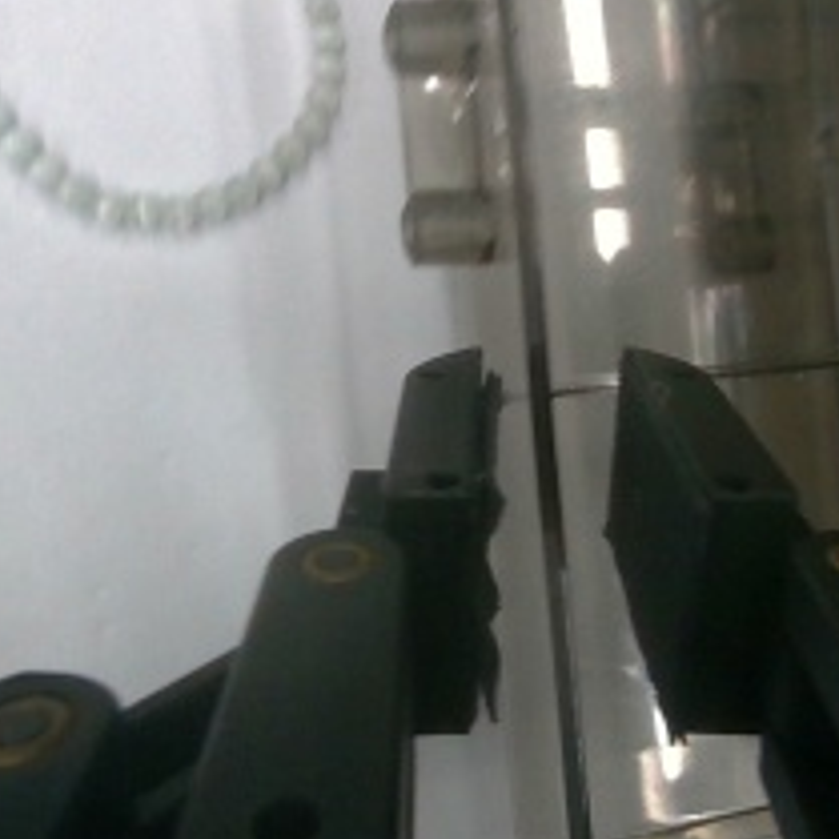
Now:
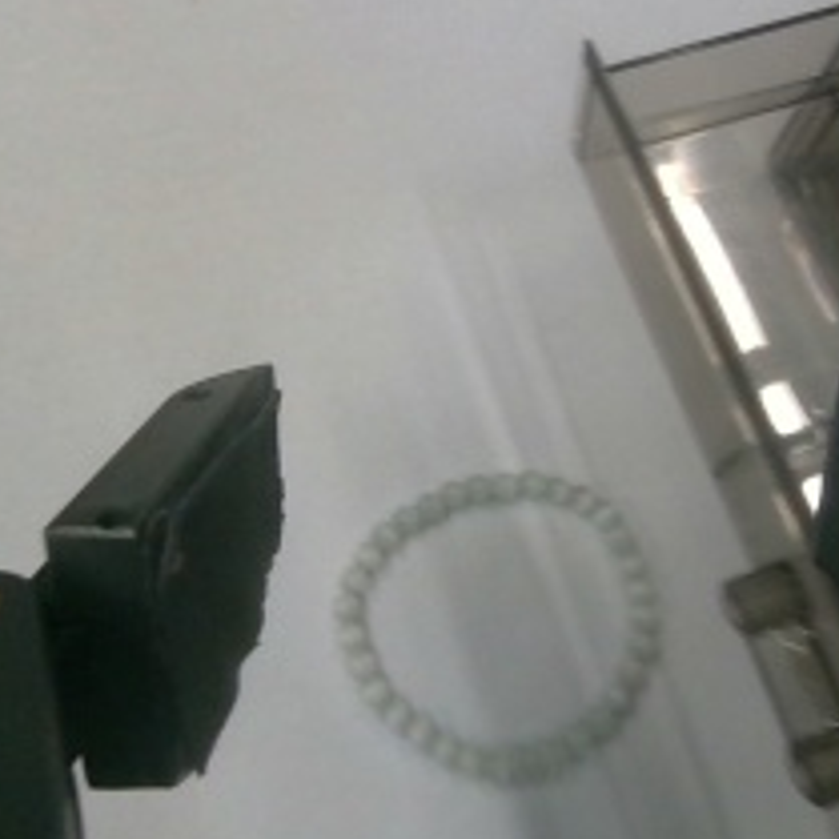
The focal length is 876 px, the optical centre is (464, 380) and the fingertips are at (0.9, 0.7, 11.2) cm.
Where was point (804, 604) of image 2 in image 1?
[474, 50]
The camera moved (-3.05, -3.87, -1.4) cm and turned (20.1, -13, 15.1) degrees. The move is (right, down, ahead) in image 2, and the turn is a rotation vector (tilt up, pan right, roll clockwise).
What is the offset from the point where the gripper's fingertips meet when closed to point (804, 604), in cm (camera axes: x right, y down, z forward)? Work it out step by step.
Same point in image 1: (474, 50)
Lens distortion: small
With the camera's turn undone = (474, 50) rotated by (-20.1, 13, -15.1) degrees = (625, 349)
Parallax in y = 349 − 604 = -255 px
Pixels from centre = 349 − 380 = -31 px
Depth = (focal length × move down − pixels from centre × move ahead) ÷ parallax = (876 × (-3.87) − (-31) × (-1.4)) ÷ (-255) = (-3390.12 − 43.4) ÷ (-255) = -3433.52 ÷ (-255) = 13.5 cm
Right of the camera = (x − centre x) × depth ÷ focal length = (804 − 464) × 13.5 ÷ 876 = 5.2 cm
Down from the camera = (y − centre y) × depth ÷ focal length = (604 − 380) × 13.5 ÷ 876 = 3.5 cm
Offset = (right, down, depth) − fingertips = (5.2, 3.5, 13.5) − (0.9, 0.7, 11.2) = (4.3, 2.8, 2.3) cm
Is that point where the fingertips would close? no
